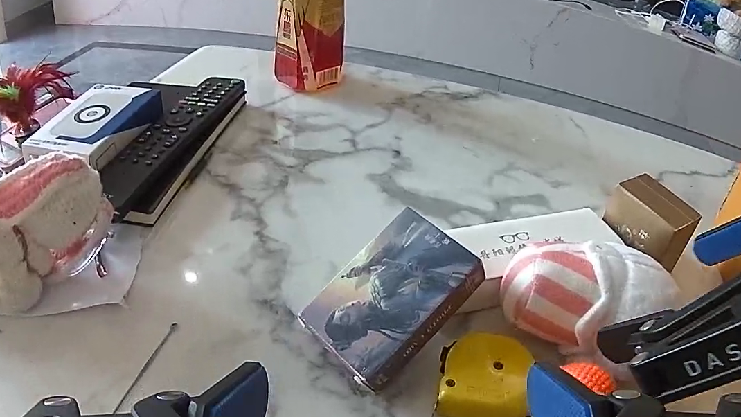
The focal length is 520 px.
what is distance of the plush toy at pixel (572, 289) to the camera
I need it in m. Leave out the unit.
0.255
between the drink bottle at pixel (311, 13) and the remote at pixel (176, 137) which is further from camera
drink bottle
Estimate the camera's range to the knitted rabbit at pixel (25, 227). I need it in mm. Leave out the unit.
242
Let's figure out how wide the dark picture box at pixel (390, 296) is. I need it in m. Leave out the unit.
0.061
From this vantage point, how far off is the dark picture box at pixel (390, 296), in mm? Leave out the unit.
262
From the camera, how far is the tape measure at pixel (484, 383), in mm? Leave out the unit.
252
